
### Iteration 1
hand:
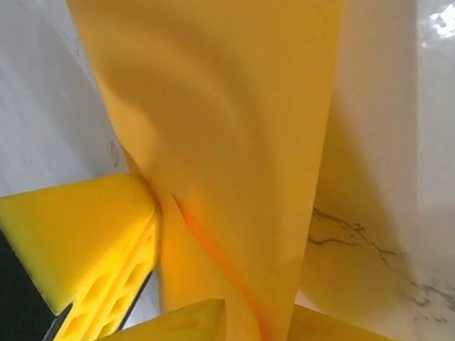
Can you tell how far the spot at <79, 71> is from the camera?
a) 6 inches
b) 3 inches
a
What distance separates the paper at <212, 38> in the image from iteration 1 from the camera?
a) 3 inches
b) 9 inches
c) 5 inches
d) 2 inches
a
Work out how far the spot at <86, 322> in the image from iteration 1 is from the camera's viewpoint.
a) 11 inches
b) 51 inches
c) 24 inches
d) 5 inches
d

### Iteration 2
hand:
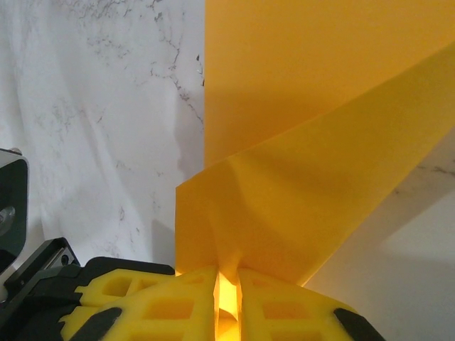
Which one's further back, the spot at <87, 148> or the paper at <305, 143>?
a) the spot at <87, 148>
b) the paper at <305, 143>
a

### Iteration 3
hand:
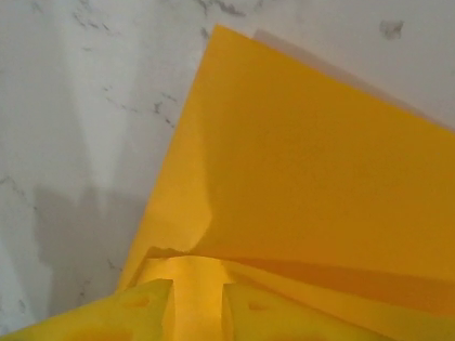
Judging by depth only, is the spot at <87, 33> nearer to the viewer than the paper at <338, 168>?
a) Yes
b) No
b
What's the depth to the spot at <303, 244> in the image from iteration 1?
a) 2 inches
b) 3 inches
b
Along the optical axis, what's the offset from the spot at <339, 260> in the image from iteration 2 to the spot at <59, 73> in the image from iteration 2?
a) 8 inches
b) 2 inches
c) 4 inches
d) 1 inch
a
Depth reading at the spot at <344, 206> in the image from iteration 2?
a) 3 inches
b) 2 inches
a
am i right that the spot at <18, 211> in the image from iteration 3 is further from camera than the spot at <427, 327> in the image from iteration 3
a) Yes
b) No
a
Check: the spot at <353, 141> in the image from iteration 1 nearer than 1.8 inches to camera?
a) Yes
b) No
b
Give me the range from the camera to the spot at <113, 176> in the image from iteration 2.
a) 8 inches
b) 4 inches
a
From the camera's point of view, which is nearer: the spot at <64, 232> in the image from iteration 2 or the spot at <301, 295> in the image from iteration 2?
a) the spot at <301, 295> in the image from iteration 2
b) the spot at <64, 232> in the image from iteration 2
a
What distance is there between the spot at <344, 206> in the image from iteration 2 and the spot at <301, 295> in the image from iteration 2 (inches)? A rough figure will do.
1 inch
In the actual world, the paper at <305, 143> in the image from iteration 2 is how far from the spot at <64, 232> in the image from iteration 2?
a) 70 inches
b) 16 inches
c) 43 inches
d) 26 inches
b
